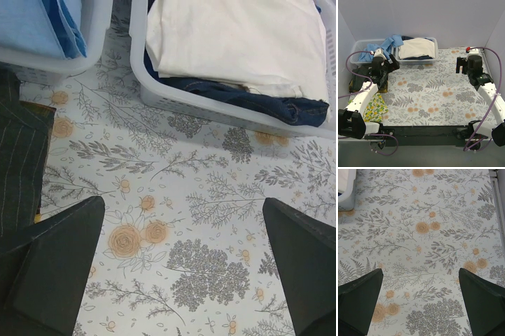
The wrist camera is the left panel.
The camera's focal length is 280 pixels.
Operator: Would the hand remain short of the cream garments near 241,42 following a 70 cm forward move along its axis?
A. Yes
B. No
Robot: B
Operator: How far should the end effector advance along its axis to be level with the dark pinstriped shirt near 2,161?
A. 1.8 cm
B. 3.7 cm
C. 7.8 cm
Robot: C
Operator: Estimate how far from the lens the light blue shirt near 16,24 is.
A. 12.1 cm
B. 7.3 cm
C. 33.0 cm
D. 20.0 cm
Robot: D
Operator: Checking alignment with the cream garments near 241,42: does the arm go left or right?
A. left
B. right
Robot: B
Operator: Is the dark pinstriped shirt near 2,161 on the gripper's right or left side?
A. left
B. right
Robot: A
